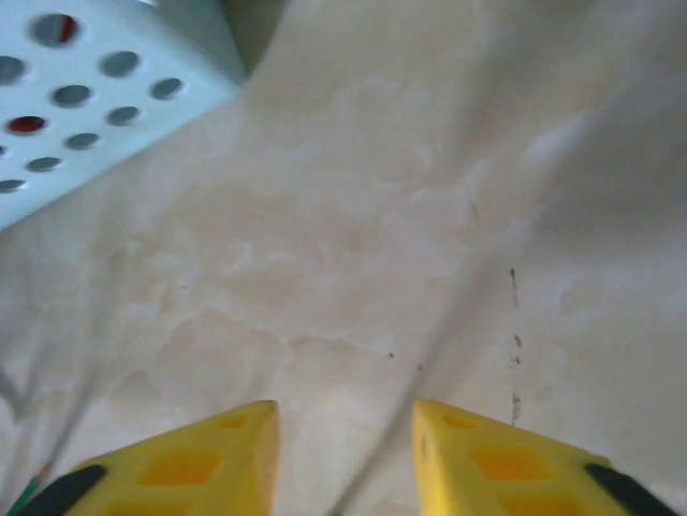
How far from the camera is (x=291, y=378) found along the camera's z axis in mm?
121

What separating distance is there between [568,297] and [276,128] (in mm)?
90

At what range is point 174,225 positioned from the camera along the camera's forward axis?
13.2 cm

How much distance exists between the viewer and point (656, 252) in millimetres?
95

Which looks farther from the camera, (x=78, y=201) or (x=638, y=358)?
(x=78, y=201)

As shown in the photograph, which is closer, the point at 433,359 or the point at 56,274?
the point at 433,359

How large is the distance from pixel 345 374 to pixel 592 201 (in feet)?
0.248

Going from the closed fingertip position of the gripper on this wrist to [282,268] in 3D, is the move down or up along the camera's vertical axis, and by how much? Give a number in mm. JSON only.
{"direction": "up", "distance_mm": 34}

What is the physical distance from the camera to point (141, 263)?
13.6cm

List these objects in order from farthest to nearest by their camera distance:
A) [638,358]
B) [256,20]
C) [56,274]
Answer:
1. [56,274]
2. [256,20]
3. [638,358]

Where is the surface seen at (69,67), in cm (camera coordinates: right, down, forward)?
(-5.4, -3.9, 8.3)

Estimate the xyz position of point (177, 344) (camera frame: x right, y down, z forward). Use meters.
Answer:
(-0.052, 0.026, 0.132)

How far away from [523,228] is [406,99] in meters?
0.045

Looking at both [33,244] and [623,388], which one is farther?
[33,244]

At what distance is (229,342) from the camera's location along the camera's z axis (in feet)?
0.415

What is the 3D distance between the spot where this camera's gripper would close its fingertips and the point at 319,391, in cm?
2.6

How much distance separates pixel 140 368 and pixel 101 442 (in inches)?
1.21

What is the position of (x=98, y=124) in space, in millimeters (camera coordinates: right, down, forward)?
(-63, -35, 107)

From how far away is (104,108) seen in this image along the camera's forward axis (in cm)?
10.1

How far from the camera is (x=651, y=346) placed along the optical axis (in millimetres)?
95

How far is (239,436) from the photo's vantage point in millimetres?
73

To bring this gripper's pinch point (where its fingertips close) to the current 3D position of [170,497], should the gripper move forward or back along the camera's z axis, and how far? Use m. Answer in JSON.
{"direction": "back", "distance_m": 0.036}

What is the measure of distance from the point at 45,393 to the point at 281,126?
0.125 metres

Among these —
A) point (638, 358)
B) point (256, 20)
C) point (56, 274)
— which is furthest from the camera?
point (56, 274)

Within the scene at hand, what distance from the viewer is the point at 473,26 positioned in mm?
107

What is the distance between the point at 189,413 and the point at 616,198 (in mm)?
132

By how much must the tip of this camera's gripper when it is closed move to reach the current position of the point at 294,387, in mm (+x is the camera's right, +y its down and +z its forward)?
(-15, 0, 27)
